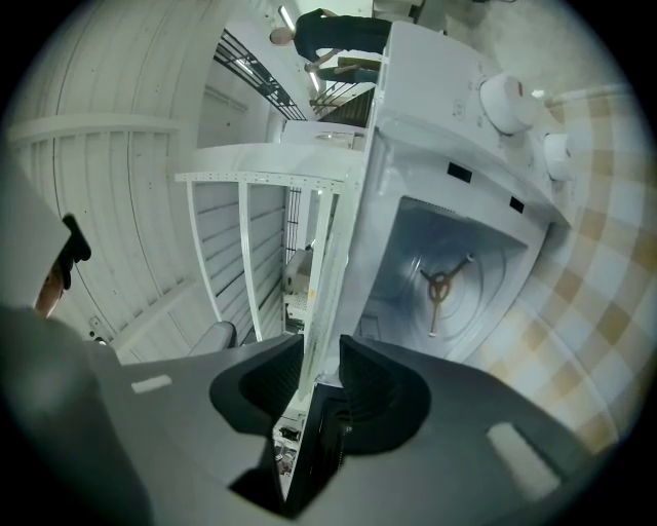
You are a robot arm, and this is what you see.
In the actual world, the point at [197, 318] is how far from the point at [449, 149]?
Around 3063 mm, point to point.
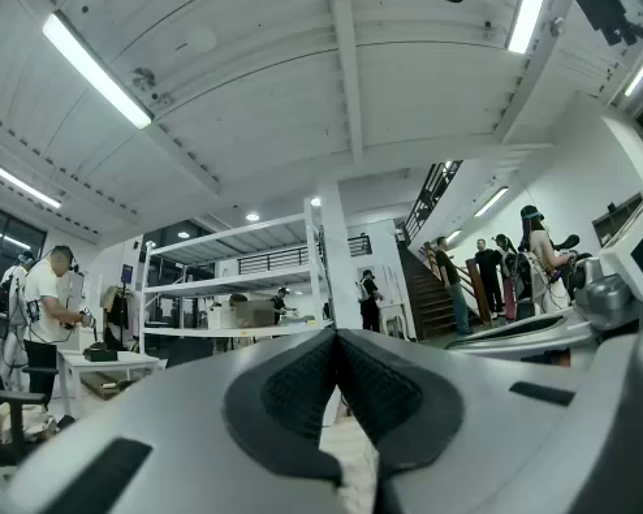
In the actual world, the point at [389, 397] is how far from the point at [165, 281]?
Around 6502 mm, point to point.
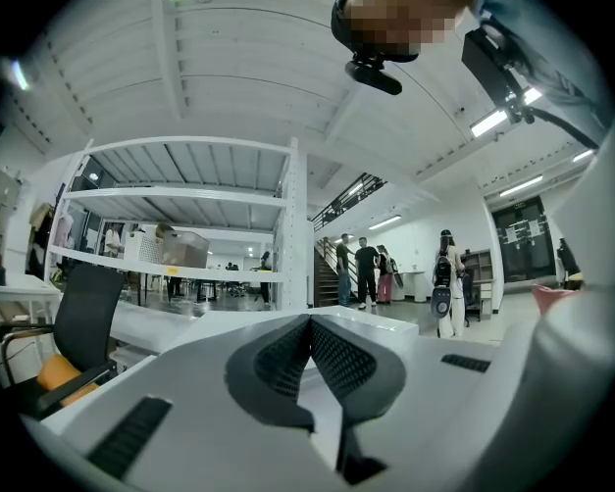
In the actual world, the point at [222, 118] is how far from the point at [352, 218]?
Around 3874 mm, point to point.
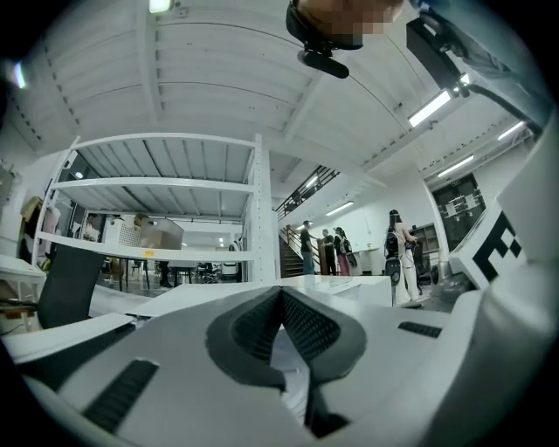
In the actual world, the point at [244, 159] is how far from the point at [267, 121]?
Around 1092 mm, point to point.
